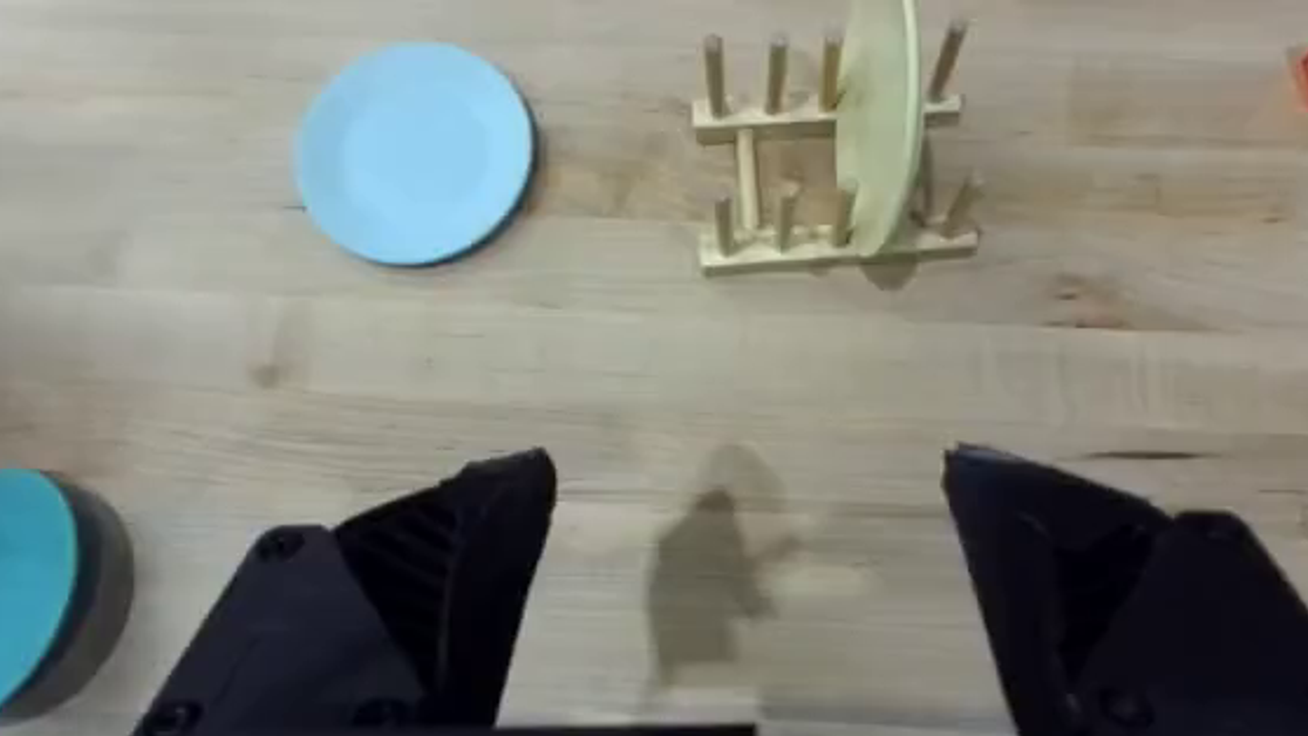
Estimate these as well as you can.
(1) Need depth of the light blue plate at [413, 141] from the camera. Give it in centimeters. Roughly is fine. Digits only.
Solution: 42
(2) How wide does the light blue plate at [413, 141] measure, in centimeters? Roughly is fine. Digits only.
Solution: 11
